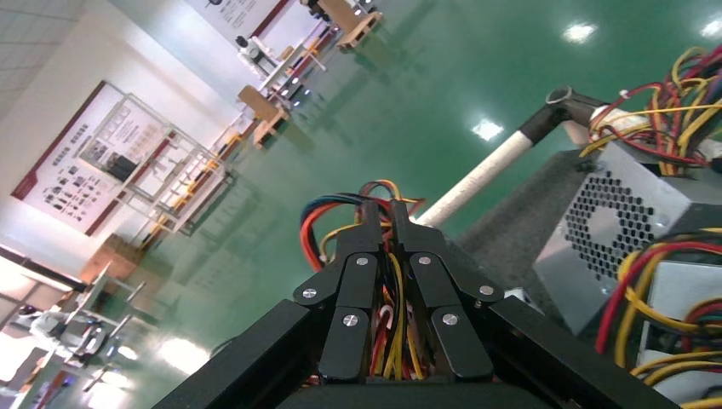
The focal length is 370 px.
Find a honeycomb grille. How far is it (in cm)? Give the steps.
Location: (605, 193)
Edges: (578, 255), (633, 194)
Apparent size = sqrt((633 - 578)^2 + (255 - 194)^2) = 82 px
Physical size ≈ 7.2 cm
Depth = focal length * physical size / apparent size = 370 * 7.2 / 82 = 32.5 cm
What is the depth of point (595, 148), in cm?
34.6
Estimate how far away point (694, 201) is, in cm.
24.3
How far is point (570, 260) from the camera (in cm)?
34.5
